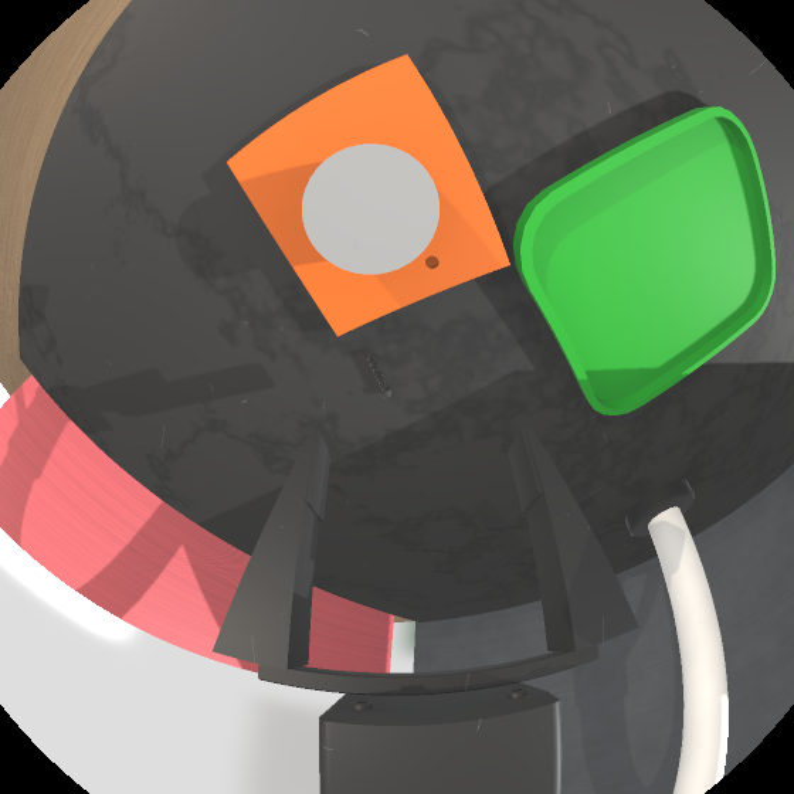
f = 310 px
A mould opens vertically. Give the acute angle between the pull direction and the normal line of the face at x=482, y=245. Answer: 0 deg
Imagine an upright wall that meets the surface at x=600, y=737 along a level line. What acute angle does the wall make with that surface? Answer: 0 deg
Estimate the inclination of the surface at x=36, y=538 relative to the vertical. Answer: 0 deg
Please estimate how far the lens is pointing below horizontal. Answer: 51 deg
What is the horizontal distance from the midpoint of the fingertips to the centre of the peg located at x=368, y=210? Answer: 3.2 inches
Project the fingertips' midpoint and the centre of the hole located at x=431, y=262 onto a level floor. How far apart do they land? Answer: 2.1 inches
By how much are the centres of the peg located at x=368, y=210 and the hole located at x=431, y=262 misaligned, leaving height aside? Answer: 1.3 inches
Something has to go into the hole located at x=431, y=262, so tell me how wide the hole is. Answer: 0.2 inches
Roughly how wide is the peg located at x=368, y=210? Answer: 1.7 inches
